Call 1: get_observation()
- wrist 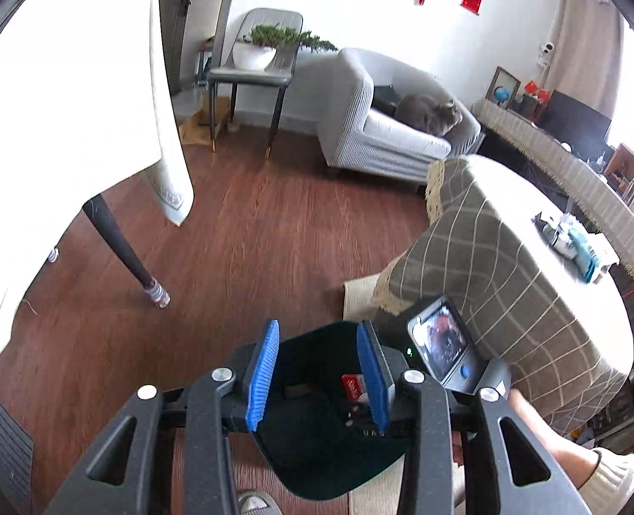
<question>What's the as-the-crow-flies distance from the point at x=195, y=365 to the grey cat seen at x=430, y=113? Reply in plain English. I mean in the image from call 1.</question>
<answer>They're about 129.1cm apart.</answer>
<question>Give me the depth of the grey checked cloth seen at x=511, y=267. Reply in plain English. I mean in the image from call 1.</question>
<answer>That's 21.4cm.</answer>
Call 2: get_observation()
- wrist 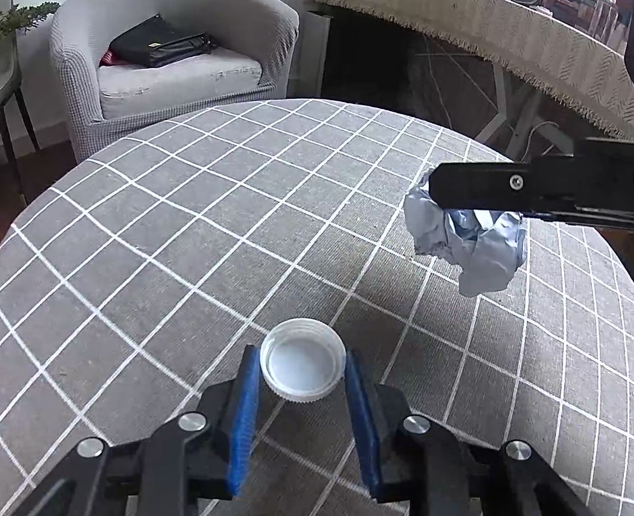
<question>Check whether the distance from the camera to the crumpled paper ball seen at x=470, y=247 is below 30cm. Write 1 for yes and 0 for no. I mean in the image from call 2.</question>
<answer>1</answer>
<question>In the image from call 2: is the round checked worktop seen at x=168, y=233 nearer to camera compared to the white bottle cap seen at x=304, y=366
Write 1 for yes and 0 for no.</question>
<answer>0</answer>
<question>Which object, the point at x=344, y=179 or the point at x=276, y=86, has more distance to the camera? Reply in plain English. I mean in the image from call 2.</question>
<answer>the point at x=276, y=86</answer>
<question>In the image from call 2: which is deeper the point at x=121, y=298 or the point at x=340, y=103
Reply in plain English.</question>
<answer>The point at x=340, y=103 is further away.</answer>
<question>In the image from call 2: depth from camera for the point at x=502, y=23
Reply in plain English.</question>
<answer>Close to 63.5cm.</answer>
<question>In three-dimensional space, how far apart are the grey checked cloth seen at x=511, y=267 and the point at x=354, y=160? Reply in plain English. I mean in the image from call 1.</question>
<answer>It's about 99.0cm.</answer>
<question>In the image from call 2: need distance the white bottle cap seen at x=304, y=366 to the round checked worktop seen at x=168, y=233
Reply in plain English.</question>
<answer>The distance is about 11.2cm.</answer>
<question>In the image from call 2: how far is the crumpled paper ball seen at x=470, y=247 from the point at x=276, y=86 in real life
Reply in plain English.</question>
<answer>I'd say 101.5cm.</answer>
